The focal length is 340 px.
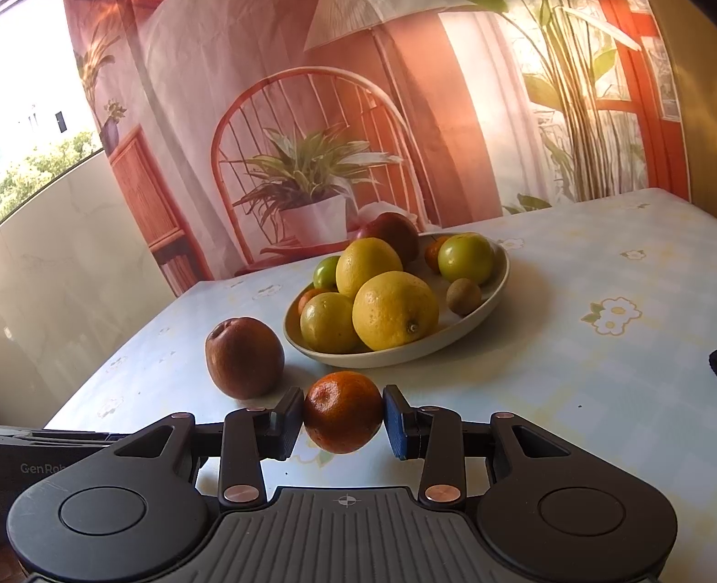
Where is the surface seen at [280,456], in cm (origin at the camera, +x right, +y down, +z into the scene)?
(-2.3, 4.9, 9.2)

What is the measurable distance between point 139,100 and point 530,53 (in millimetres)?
780

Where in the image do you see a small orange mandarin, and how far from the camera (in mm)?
(343,412), 116 mm

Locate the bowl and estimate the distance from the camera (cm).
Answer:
(405,355), 20.4 cm

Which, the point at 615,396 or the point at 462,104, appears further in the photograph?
the point at 462,104

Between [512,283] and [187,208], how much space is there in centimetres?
69.5

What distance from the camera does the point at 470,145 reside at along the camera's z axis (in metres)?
0.488

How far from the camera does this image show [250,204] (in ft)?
2.144

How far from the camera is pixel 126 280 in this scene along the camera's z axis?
0.919m

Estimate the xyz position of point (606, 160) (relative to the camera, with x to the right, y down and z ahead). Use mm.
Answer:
(399, -216, 413)

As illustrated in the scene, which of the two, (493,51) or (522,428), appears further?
(493,51)

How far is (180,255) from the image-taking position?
0.769m

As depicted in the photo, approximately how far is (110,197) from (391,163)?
0.898 meters

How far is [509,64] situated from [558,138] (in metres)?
0.137

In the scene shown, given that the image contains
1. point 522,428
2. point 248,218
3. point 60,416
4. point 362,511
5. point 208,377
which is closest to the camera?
point 362,511

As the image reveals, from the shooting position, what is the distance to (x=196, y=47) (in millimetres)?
485

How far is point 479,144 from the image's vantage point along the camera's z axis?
19.05 inches

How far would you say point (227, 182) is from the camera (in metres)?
0.636

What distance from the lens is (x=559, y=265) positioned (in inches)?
10.27

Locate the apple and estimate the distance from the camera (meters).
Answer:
(245,357), 0.227 meters
